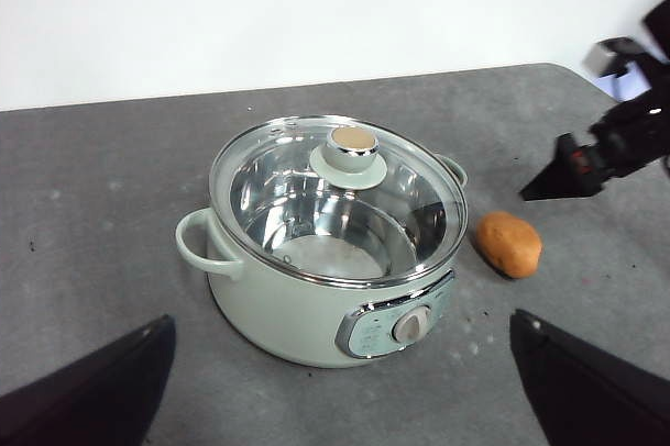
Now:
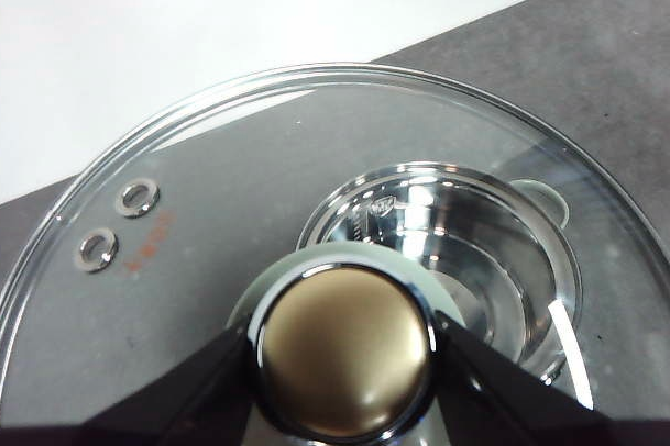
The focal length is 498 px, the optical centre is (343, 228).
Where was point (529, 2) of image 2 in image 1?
[467, 72]
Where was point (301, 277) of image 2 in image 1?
moved
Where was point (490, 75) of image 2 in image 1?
[425, 113]
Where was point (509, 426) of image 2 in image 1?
on the gripper
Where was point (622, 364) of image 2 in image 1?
[505, 342]
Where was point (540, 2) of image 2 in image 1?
[476, 74]
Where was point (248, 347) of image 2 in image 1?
on the gripper
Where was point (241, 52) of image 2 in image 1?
[208, 34]
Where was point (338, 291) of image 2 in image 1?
moved
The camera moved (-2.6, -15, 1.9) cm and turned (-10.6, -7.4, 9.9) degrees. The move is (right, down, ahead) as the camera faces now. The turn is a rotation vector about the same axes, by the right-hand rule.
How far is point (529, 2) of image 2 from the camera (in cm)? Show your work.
In image 1: (467, 72)
Lens distortion: small
Corrected for the turn = (467, 72) rotated by (10.6, 7.4, -9.9) degrees = (510, -74)
Shift in y = -74 - 2 = -76 px
Pixels from centre = -74 - 228 = -302 px
Depth = (focal length * move down - pixels from centre * move ahead) / shift = (498 * (-15) - (-302) * 1.9) / (-76) = (-7470 - (-573.8)) / (-76) = -6896.2 / (-76) = 90.7 cm
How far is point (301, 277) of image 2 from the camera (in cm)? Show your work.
In image 1: it moved, so can't triangulate
Estimated depth: about 11.3 cm
